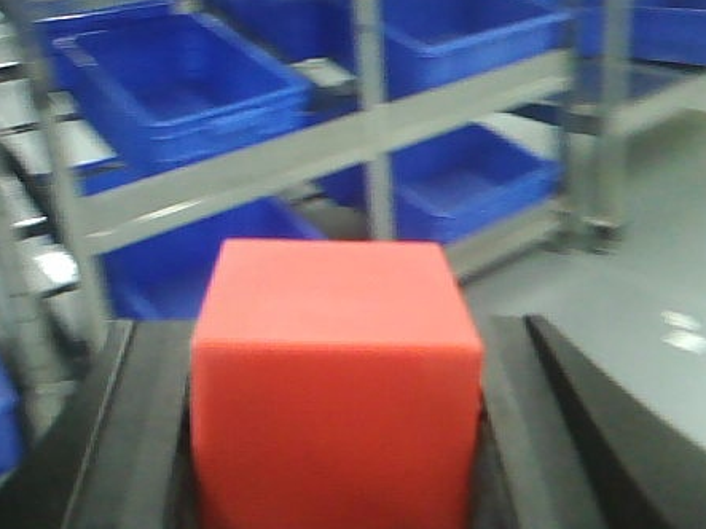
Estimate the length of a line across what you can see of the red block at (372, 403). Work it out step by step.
Physical size ~ 3.1 cm
Endpoints: (192, 403), (478, 403)
Size in the image = 478 - 192 = 286 px
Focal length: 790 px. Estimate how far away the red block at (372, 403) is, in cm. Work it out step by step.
Distance = focal length * physical size / size in the image = 790 * 3.1 / 286 = 8.6 cm
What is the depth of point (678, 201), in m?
2.307
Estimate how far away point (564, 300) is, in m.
1.960
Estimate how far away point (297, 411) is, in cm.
8.3
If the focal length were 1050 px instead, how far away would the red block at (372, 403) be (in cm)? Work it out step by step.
Distance = focal length * physical size / size in the image = 1050 * 3.1 / 286 = 11.4 cm
